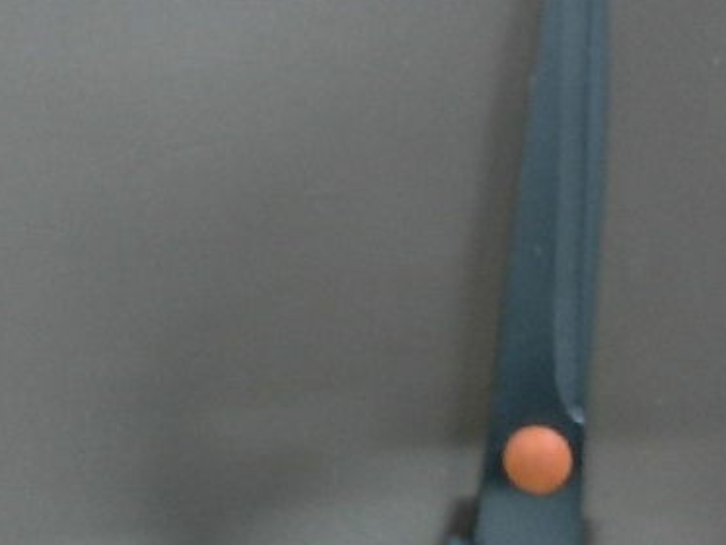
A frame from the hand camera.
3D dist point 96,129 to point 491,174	61mm
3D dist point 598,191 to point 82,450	90mm
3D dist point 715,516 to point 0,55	132mm
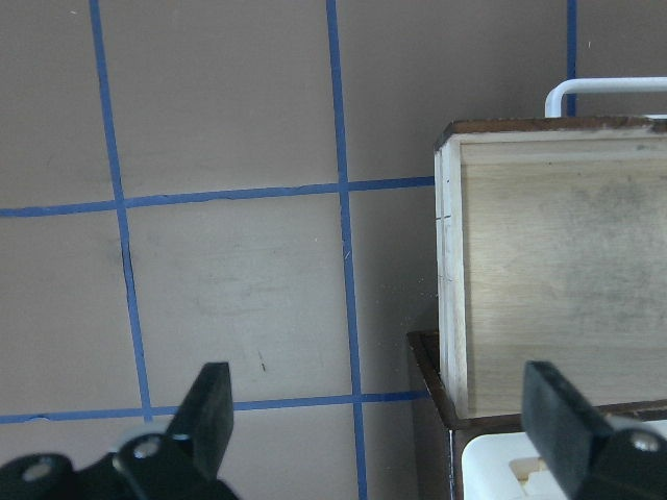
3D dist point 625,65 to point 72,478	577mm
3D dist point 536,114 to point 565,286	198mm
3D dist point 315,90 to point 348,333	262mm
